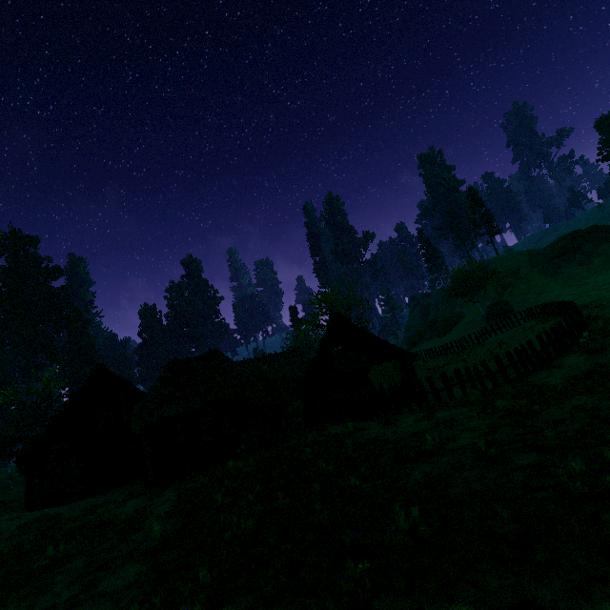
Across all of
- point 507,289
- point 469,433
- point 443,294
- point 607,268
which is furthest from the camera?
point 443,294

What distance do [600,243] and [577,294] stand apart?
16.7m

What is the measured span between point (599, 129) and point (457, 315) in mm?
54003

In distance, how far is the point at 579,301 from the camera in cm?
3784

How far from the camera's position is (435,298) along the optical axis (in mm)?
73875

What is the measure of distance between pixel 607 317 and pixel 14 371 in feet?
369

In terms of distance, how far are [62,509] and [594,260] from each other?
67.1m

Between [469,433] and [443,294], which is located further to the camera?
[443,294]

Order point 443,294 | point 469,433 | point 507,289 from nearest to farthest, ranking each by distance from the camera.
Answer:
point 469,433 < point 507,289 < point 443,294

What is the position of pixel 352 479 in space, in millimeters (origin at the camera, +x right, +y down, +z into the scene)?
(1117, 4140, 7219)

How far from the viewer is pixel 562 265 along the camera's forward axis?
51.2m

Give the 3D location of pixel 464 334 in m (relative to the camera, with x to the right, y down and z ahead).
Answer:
(25.55, 4.65, 48.81)

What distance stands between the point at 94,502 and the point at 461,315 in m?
61.9

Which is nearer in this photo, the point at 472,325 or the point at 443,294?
the point at 472,325

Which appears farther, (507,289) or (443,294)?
(443,294)

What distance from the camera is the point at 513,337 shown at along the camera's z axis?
24938 mm

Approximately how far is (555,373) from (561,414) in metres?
4.34

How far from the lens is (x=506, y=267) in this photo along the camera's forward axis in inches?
2302

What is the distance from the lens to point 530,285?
5284 cm

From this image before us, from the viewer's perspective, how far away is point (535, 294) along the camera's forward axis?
50.3 meters

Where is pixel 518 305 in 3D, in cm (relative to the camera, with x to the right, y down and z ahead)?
(3416, 8, 4891)

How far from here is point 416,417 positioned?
12398 mm

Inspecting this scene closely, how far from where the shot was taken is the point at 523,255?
57844 millimetres
